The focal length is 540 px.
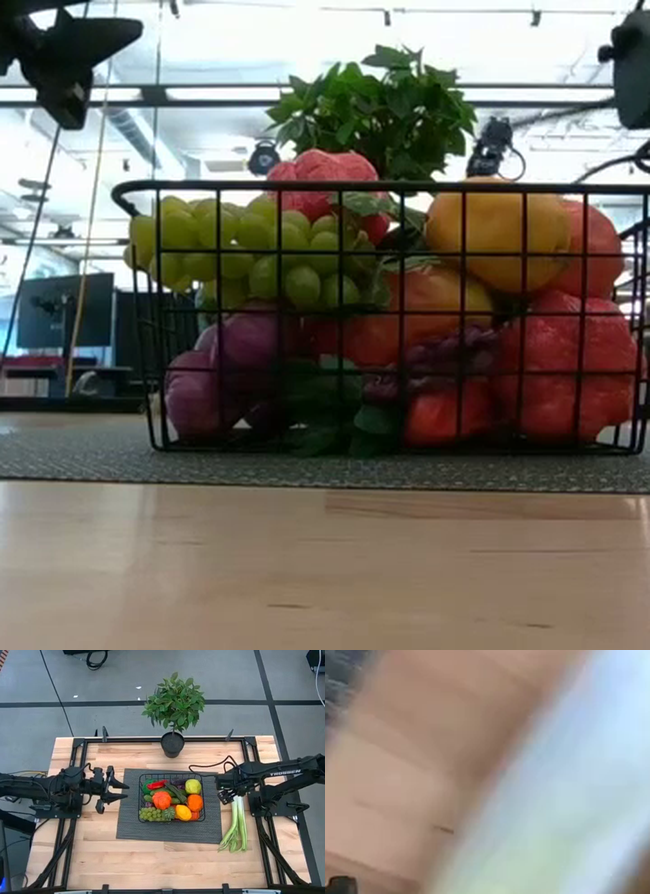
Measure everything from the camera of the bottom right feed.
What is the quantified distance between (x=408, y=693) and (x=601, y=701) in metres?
0.063

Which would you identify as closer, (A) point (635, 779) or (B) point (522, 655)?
(A) point (635, 779)

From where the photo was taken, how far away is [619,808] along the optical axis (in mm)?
155

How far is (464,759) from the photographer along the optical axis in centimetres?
18.4

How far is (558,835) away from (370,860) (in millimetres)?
72

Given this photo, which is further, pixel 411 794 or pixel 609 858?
pixel 411 794

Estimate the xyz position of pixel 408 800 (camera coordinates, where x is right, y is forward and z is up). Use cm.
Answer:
(-2.8, 18.6, -1.0)

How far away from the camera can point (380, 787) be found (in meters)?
0.183

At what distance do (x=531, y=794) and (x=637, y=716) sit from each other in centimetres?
3.7

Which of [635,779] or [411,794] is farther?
[411,794]

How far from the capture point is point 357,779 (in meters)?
0.181

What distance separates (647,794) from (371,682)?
0.092 metres

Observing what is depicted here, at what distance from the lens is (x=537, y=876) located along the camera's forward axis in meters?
0.163

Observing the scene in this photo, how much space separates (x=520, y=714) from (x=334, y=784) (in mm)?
67

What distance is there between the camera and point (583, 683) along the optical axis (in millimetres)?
158

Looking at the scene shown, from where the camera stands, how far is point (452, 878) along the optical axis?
0.176m

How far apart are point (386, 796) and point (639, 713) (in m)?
0.088

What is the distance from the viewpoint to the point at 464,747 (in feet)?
0.601

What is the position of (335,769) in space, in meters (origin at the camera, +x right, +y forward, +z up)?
(-0.051, 0.179, 0.001)

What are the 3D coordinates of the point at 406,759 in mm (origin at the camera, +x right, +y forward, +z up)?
(-28, 181, 4)

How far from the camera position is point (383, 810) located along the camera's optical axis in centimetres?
18.5
